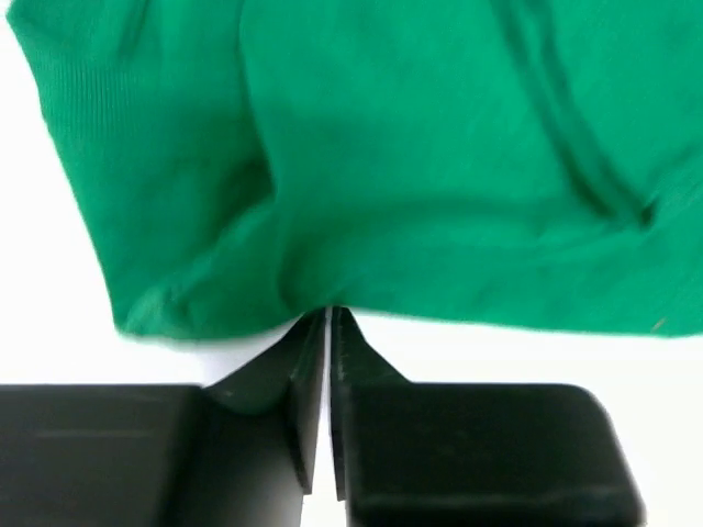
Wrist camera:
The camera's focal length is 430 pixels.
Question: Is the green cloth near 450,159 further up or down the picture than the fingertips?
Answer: In the picture, the green cloth near 450,159 appears further up.

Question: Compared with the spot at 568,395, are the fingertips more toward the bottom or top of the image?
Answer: The fingertips are nearer the top of the image than the spot at 568,395.

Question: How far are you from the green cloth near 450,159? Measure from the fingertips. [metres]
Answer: 0.065 metres, roughly.

